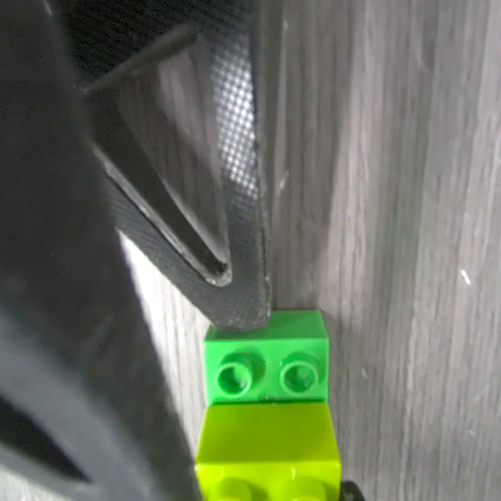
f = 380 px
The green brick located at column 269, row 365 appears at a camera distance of 9.6 cm.
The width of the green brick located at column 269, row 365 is 1.8 cm.
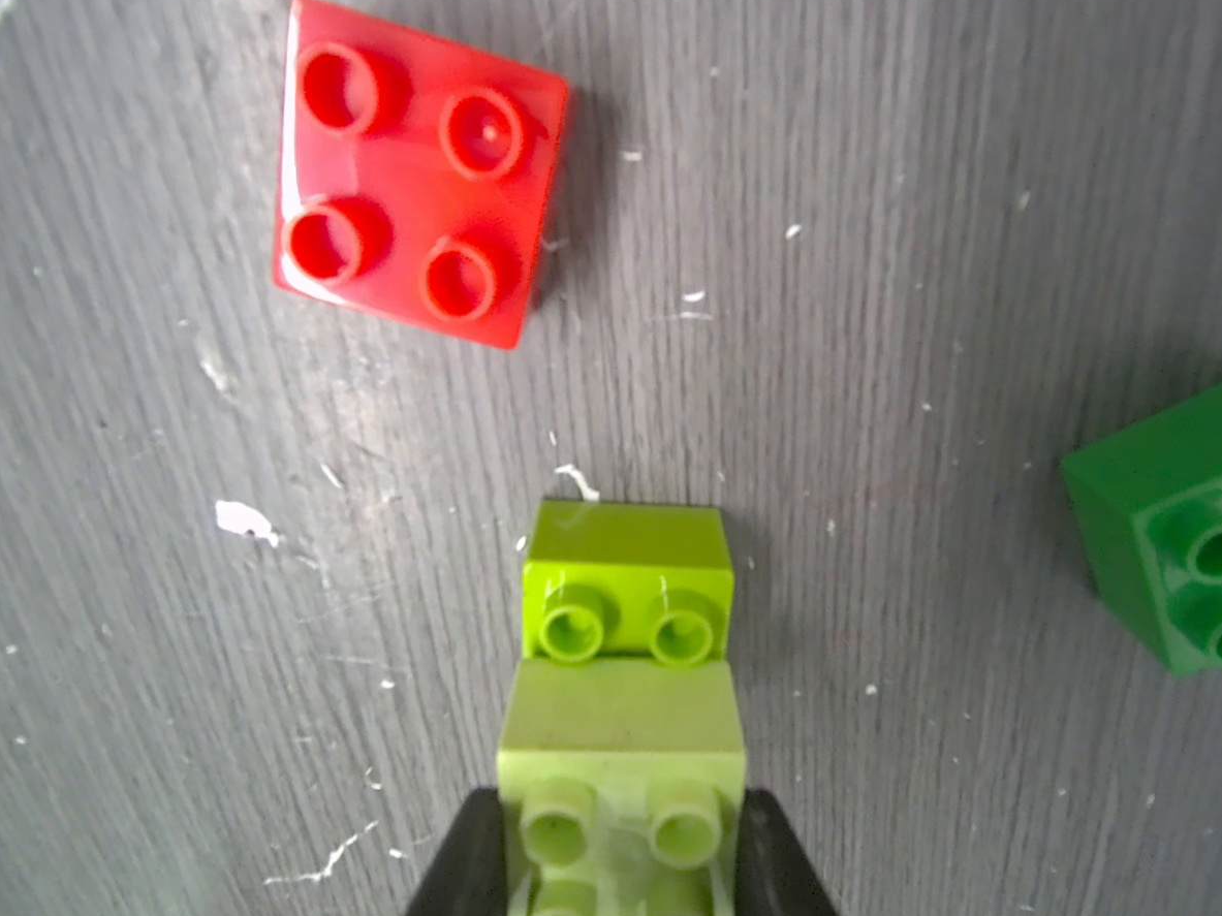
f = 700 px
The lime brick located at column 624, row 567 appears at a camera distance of 10.0 cm.
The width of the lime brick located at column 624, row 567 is 3.0 cm.
